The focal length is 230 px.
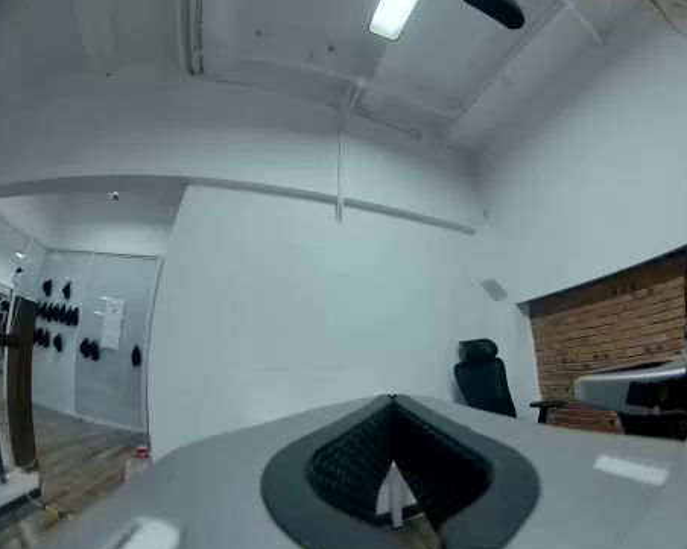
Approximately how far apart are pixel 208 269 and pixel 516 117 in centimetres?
290.6

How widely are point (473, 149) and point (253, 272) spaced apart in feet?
8.510

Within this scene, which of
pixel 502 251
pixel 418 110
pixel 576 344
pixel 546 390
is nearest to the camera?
pixel 576 344

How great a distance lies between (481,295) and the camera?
1.651 metres

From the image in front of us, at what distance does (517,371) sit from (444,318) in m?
0.764

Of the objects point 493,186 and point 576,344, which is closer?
point 576,344

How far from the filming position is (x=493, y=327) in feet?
5.174

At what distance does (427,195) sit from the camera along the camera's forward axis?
1.787m

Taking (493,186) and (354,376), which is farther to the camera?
(493,186)

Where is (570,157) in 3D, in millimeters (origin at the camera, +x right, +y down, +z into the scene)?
(1677, -952, 1121)

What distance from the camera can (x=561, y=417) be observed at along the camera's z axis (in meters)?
1.013

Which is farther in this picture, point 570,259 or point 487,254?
point 487,254

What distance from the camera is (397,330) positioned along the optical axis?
54.29 inches

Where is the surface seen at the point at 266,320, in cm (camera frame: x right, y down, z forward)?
(-41.5, 24.0, 122.7)

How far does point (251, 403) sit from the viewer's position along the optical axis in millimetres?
1065

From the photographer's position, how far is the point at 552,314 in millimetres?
1294

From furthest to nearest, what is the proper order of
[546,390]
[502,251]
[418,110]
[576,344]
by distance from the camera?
1. [418,110]
2. [502,251]
3. [546,390]
4. [576,344]

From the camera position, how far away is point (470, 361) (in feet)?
4.349

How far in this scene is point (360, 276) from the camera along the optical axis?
1.445m

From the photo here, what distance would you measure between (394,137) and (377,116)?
0.288 m

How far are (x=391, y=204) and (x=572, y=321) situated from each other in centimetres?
162.8

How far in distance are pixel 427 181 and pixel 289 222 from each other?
4.060 feet

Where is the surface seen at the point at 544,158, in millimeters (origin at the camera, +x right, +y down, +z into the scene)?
(1621, -1015, 1346)
